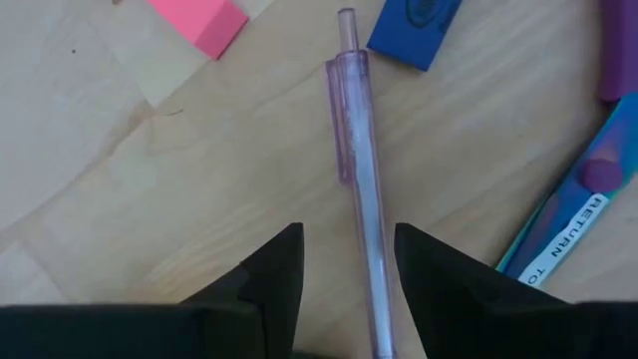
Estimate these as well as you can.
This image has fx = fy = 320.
[request] My hand camera: how far up or down to the small blue eraser at pixel x=415, y=20 from my aim, in meters?
[reply] 0.068 meters up.
[request] My hand camera: how far up or down to the translucent lilac pen from my aim, in meters?
[reply] 0.052 meters up.
[request] My hand camera: how far up or down to the soft pink eraser at pixel x=209, y=21 from my aim, in meters?
[reply] 0.069 meters up.
[request] Estimate how far the small blue eraser at pixel x=415, y=20 sits to the left or right of the gripper tips. (in meters)
[reply] 0.017 meters right.
[request] Should the hand be moved left or right to match up with the soft pink eraser at pixel x=209, y=21?
[reply] Left.
[request] Quick check: fingertips to the soft pink eraser at pixel x=209, y=21, along the approach axis, how far, in meters?
[reply] About 0.020 meters.
